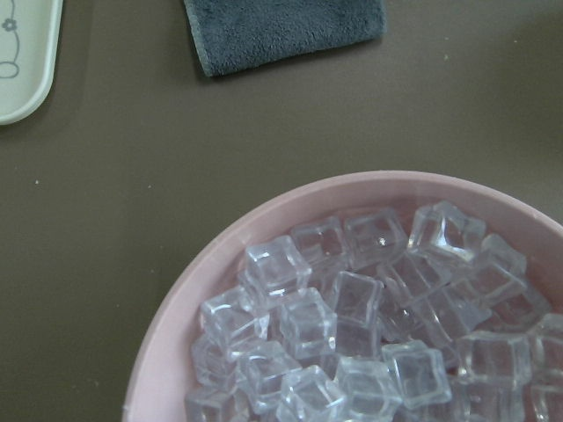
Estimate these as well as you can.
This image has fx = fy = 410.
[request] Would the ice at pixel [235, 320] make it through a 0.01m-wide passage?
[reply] no
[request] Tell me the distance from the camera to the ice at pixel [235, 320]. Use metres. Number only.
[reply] 0.178
